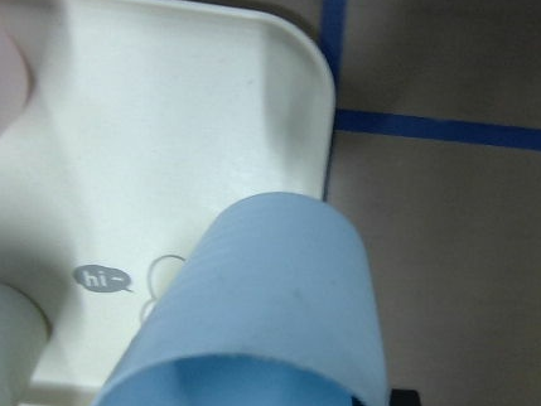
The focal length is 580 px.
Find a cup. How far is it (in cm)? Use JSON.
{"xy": [232, 386], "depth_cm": 18.8}
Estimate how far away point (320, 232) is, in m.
0.175
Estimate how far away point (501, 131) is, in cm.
25.2
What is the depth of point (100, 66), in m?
0.237
